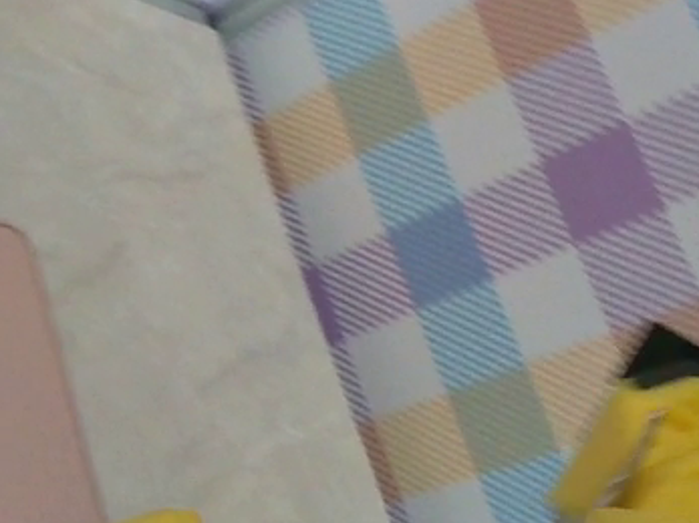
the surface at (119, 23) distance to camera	27 inches
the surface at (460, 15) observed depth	31 inches
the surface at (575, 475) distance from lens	7 inches
